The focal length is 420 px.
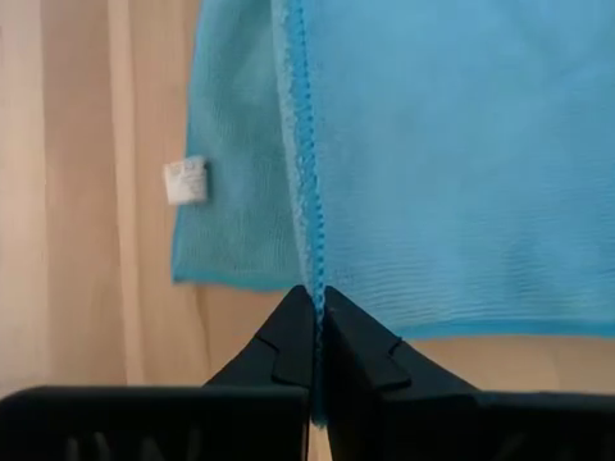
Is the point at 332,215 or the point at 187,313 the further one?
the point at 187,313

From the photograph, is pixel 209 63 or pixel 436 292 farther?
pixel 209 63

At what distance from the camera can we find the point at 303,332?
0.077m

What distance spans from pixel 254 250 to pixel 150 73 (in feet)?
0.367

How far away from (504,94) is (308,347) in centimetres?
13.9

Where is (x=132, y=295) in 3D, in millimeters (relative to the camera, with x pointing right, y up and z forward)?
(-88, -33, 202)

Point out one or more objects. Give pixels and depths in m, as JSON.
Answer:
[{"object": "small white label", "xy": [187, 182], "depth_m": 0.197}]

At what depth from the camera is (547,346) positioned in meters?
0.160

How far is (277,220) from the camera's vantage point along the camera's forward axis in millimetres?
183

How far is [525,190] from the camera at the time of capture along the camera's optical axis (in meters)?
0.160

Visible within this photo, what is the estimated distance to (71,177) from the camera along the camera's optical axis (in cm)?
21.7

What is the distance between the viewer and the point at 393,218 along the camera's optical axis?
0.166 meters

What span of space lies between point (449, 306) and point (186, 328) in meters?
0.118

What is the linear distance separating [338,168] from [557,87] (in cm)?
8.6

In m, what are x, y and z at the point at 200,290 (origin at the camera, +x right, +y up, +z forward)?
(-0.051, -0.028, 0.194)

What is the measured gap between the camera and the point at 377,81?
6.68 inches

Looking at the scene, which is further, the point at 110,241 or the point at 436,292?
the point at 110,241

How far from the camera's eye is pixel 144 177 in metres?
0.207
